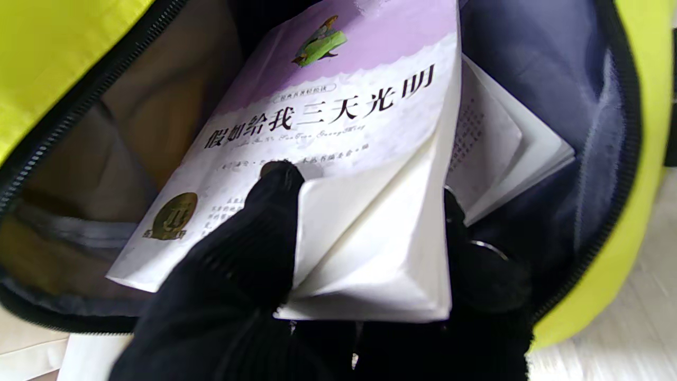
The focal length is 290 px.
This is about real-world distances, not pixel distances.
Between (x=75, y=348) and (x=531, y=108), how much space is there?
48.9 cm

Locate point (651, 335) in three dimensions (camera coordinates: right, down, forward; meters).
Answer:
(0.131, 0.055, 0.112)

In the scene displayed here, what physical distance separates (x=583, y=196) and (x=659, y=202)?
0.031 m

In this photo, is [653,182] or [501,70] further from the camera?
[501,70]

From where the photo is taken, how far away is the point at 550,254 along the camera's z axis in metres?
0.129

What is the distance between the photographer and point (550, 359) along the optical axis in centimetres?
13.5

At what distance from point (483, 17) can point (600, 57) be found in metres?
0.074

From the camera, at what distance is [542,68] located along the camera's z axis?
147mm

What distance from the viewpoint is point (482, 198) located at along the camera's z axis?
14.9 cm

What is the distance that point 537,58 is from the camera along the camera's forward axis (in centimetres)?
14.9

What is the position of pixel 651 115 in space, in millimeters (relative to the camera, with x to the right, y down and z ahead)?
(120, -30, 104)

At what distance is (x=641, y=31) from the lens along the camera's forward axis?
0.106 meters

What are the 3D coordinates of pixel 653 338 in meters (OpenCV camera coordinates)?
(0.131, 0.056, 0.112)

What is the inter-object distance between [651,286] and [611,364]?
37 mm

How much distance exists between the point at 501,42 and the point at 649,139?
3.63 inches

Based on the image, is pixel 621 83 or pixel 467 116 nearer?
pixel 621 83

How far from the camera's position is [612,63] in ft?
0.379

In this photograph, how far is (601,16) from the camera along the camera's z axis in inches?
4.72

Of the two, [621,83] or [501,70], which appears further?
[501,70]

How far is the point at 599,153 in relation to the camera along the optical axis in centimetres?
11.8
